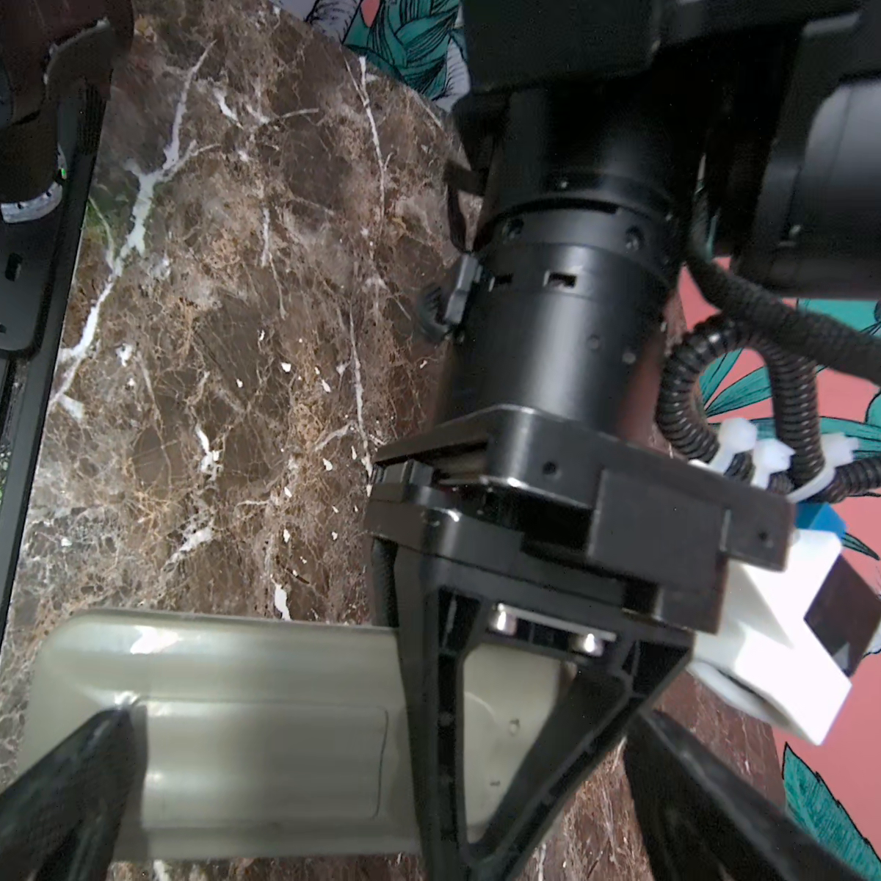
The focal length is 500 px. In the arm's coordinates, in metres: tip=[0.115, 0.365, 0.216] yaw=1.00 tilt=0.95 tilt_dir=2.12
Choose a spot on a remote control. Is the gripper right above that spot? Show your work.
Remote control: pixel (255, 686)
Where the gripper would land: (323, 727)
Offset right in the image ≈ -0.015 m
Offset up in the image ≈ 0.008 m
Image right, in the arm's axes = (cos(yaw), sin(yaw)) = (cos(1.00), sin(1.00)) = (0.540, 0.841)
Image up, in the arm's axes = (-sin(yaw), cos(yaw)) = (-0.841, 0.540)
Move = offset right × image right + offset up × image up = -0.015 × (0.540, 0.841) + 0.008 × (-0.841, 0.540) = (-0.015, -0.008) m
Target = tip + move = (0.115, 0.365) + (-0.015, -0.008) = (0.100, 0.357) m
Length of the move = √((-0.015)² + (-0.008)²) = 0.017 m
Lined up (within 0.02 m)? 0.017 < 0.02, so yes
